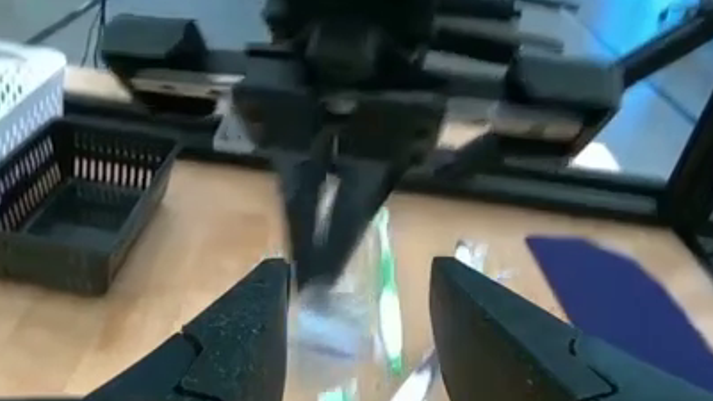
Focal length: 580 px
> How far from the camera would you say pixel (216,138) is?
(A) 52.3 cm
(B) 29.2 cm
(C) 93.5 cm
A
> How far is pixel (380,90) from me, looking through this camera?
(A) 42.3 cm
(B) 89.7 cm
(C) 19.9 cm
C
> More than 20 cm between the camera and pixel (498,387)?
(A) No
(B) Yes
A
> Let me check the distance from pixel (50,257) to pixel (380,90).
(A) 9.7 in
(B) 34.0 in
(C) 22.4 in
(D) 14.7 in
A
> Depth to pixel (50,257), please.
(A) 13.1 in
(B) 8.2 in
A
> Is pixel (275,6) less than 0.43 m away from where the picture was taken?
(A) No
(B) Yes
B
